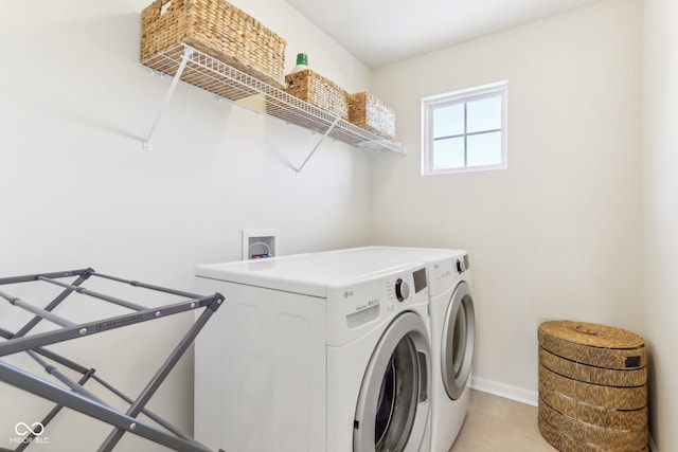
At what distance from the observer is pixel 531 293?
2150 mm

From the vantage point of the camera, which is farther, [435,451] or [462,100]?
[462,100]

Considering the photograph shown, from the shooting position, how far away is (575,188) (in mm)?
2012

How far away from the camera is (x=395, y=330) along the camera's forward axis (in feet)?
3.63

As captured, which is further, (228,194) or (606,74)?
(606,74)

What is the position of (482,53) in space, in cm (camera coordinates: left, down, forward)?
(-98, -118, 229)

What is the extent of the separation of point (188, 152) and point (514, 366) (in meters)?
2.33

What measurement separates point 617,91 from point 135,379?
9.14 feet

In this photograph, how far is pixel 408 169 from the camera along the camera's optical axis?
259 centimetres

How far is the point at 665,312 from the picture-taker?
1418 millimetres

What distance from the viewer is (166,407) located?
138 cm

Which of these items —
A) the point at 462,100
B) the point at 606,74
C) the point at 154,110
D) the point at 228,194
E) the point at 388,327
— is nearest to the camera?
the point at 388,327

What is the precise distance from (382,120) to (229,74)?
1177 millimetres

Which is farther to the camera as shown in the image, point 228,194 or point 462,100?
point 462,100

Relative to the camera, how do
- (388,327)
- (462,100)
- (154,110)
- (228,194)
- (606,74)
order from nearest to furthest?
1. (388,327)
2. (154,110)
3. (228,194)
4. (606,74)
5. (462,100)

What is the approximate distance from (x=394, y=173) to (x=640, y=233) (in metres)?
1.54

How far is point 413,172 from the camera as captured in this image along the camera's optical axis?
2570mm

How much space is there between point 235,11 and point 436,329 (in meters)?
1.46

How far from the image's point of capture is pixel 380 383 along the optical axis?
40.0 inches

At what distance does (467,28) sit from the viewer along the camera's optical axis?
85.7 inches

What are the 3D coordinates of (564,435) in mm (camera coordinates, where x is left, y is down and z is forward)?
(-1123, 1046, 1663)

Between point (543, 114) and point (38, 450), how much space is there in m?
2.84

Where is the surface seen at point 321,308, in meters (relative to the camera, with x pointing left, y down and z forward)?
(0.05, 0.23, 0.93)
